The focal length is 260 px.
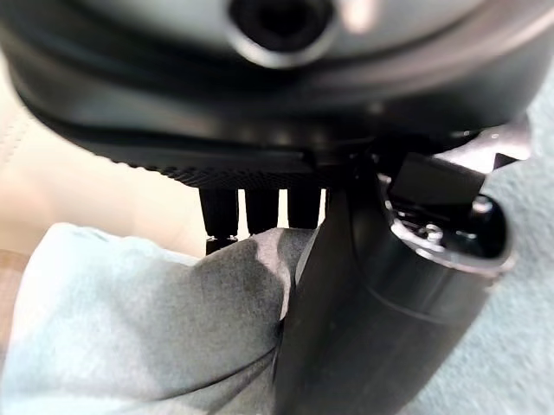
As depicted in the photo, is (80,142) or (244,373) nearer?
(80,142)

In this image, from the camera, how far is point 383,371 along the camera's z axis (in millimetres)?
66

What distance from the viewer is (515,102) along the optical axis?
0.054m

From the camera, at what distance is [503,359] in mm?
97

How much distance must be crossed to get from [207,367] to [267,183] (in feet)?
0.207

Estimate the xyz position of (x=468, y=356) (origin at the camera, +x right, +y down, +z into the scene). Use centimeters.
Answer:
(6.8, 5.3, 10.0)

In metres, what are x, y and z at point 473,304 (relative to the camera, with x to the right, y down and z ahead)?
(0.039, 0.018, 0.055)

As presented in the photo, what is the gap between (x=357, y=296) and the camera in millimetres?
60

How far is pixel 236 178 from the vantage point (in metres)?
0.080

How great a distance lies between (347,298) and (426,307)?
0.65 inches

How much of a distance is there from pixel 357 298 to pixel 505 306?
79 millimetres

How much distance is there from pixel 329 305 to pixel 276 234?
0.038 metres

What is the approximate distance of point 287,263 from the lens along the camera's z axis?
0.090 m

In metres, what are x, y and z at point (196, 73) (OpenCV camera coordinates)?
(-0.017, -0.026, 0.047)

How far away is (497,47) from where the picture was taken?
0.044m

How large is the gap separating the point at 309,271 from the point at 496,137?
0.057m

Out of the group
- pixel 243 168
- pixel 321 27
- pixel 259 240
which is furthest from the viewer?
pixel 259 240

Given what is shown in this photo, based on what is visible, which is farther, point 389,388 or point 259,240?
point 259,240

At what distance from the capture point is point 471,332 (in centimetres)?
10.0

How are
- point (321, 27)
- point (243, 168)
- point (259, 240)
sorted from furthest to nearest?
point (259, 240) > point (243, 168) > point (321, 27)

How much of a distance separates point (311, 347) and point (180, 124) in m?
0.067

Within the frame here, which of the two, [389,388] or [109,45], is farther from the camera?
[389,388]

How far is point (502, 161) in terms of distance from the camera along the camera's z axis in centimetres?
6.1
